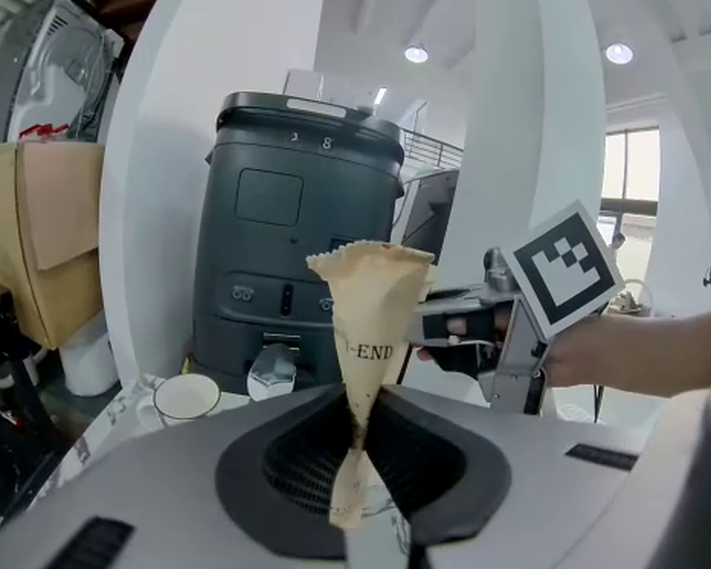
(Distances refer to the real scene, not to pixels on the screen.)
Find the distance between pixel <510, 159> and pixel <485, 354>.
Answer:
about 34.8 cm
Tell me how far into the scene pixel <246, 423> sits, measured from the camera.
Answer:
about 6.4 cm
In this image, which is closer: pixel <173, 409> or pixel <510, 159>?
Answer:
pixel <173, 409>
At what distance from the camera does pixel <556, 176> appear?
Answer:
about 27.4 cm
